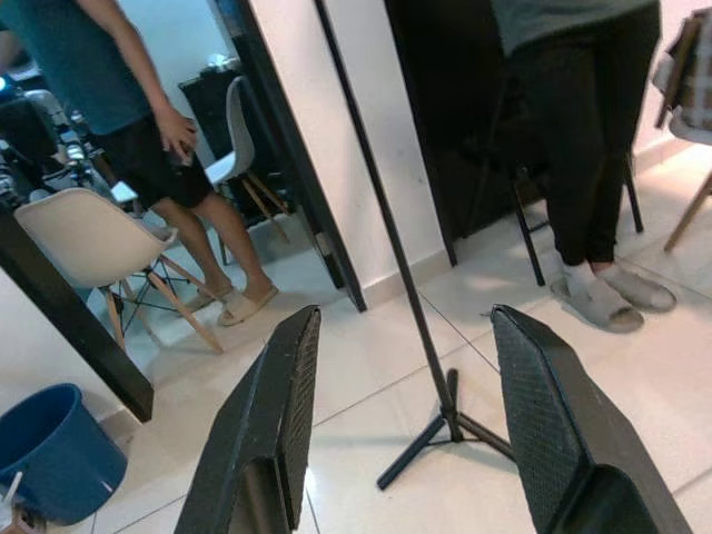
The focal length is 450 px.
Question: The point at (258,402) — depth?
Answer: It's roughly 0.077 m from the lens.

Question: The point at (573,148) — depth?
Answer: It's roughly 1.016 m from the lens.

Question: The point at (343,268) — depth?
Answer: It's roughly 1.392 m from the lens.

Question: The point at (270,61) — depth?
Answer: It's roughly 1.134 m from the lens.

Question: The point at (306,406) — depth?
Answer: It's roughly 0.093 m from the lens.

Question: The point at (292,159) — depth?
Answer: It's roughly 1.273 m from the lens.

